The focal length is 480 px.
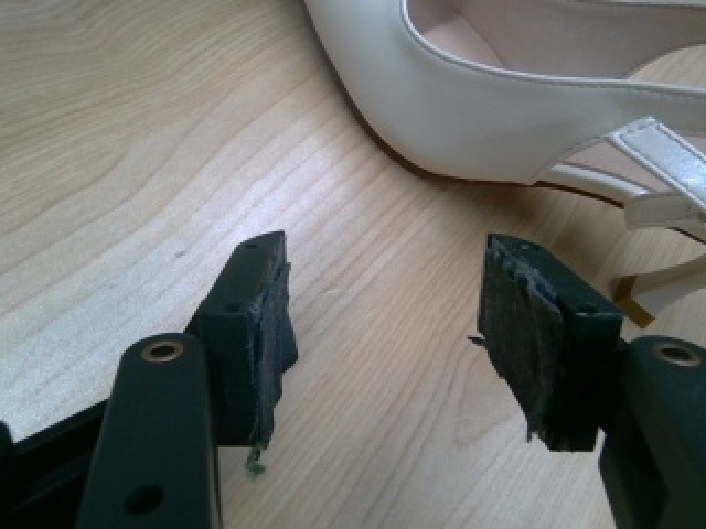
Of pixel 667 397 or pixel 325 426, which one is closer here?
pixel 667 397

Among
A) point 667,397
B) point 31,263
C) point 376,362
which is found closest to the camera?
point 667,397

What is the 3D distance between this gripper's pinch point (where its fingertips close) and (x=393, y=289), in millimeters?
43

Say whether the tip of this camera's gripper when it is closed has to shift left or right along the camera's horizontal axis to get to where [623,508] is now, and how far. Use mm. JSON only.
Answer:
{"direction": "right", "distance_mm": 32}

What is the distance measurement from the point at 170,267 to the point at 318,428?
2.35 inches

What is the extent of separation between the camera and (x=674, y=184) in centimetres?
11.0

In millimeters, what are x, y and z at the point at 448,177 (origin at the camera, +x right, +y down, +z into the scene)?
(36, -33, 182)

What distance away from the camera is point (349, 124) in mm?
175

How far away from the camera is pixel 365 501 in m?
0.125

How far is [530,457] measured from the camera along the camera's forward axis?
147 mm

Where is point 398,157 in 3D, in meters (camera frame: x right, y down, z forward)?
(0.016, -0.039, 0.177)

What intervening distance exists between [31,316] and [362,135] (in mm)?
119

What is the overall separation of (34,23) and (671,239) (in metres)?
0.259

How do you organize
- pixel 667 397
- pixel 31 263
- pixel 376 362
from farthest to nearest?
pixel 376 362 → pixel 31 263 → pixel 667 397

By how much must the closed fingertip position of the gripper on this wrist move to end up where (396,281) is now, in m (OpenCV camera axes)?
(0.007, 0.003, 0.043)

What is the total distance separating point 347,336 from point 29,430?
8.2cm

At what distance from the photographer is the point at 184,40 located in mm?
164

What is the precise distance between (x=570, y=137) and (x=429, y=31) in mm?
105

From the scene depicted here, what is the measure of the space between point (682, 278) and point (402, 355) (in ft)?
0.335

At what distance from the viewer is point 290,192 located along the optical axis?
154 millimetres

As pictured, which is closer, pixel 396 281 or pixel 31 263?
pixel 31 263

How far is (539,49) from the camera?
0.183 metres

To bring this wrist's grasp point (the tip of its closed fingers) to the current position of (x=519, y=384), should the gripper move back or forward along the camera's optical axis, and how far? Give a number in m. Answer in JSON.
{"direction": "back", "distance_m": 0.023}

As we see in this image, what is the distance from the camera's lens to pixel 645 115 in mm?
119

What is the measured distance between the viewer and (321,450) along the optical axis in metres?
0.126

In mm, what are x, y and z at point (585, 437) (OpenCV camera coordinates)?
(38, 28, 79)

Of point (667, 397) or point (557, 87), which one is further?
point (557, 87)
